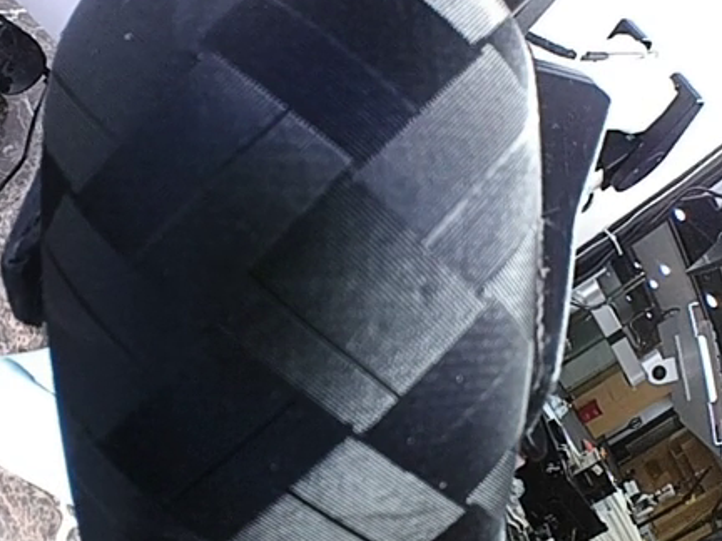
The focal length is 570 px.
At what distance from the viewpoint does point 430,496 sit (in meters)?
0.07

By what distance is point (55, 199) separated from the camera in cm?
5.7

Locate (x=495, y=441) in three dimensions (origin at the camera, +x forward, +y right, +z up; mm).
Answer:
(66, 17, -20)

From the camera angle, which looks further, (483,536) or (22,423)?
(22,423)

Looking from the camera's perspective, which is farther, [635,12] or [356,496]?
[635,12]

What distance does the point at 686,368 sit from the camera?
0.73 m

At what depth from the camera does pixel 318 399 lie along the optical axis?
59mm

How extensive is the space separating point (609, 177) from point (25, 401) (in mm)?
462

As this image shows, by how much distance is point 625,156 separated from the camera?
1.394ft

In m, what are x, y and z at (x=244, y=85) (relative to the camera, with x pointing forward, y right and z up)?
(0.054, -0.011, 0.018)

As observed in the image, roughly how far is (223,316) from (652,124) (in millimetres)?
428

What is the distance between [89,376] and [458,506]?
0.153ft

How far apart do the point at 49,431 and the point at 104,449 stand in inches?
10.31

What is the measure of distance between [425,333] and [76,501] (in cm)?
5.0

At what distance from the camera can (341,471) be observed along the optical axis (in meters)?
0.06

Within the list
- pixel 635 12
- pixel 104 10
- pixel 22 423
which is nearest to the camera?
pixel 104 10

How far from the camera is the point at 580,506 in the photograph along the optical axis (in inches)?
131.15

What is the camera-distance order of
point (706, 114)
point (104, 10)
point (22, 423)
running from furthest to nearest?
point (706, 114) → point (22, 423) → point (104, 10)

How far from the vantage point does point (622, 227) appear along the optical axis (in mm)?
736

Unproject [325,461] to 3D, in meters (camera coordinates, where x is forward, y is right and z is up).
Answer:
(0.061, -0.004, -0.021)

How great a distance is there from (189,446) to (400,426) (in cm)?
2.3

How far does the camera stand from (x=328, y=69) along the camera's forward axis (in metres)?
0.06

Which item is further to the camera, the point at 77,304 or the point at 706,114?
the point at 706,114
